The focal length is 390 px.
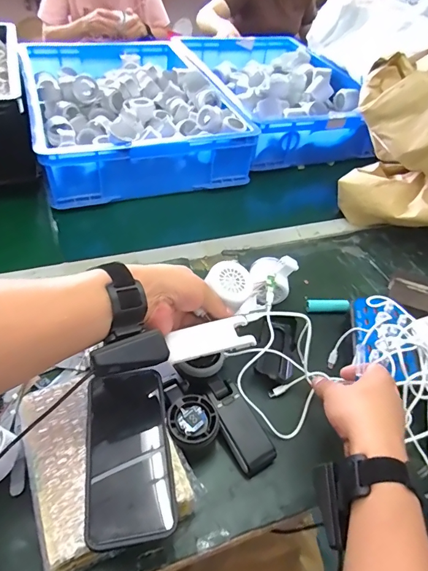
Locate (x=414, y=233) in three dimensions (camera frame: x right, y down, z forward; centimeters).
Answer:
(39.5, -10.3, 77.0)

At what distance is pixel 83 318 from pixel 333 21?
1.188 metres

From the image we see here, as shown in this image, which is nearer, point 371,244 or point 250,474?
point 250,474

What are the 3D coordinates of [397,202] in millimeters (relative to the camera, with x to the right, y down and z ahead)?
(329, -148, 700)

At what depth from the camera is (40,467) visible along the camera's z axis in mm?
374

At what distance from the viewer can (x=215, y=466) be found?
1.426 feet

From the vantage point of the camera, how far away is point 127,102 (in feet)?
2.650

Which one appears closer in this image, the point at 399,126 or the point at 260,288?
the point at 260,288

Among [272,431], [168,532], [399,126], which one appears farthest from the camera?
[399,126]

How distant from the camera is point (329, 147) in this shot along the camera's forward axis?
2.990ft

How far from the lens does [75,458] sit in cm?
38.5

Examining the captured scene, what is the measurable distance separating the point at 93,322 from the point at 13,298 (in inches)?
2.74

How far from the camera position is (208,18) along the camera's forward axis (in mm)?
1558

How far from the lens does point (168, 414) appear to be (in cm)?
42.4

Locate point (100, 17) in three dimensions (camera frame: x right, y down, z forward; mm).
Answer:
(-373, -882, 1289)

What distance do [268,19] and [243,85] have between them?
2.591ft

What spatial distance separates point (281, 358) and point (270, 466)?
13.8 cm

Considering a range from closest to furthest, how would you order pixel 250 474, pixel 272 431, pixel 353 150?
pixel 250 474, pixel 272 431, pixel 353 150

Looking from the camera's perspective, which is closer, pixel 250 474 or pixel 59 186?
pixel 250 474

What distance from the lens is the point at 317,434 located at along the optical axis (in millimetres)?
465

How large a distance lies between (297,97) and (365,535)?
41.41 inches

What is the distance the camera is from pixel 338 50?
1.142 m

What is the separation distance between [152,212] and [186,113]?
23.5 cm
